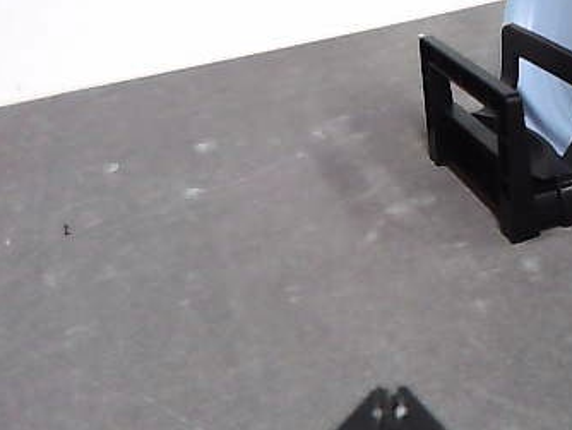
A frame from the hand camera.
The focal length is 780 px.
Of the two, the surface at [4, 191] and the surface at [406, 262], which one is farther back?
It would be the surface at [4, 191].
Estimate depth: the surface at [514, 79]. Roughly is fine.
The surface at [514, 79] sits about 45 centimeters away.
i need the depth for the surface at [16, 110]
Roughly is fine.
Close to 70 centimeters.
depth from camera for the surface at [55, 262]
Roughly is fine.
About 45 centimeters from the camera.
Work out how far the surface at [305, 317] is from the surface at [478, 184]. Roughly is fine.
They're about 14 centimeters apart.
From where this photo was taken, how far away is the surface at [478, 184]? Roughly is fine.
Depth: 43 centimeters.
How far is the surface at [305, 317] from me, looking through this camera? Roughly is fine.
Somewhere near 36 centimeters.
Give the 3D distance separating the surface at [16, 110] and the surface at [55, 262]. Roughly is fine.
Roughly 29 centimeters in a straight line.
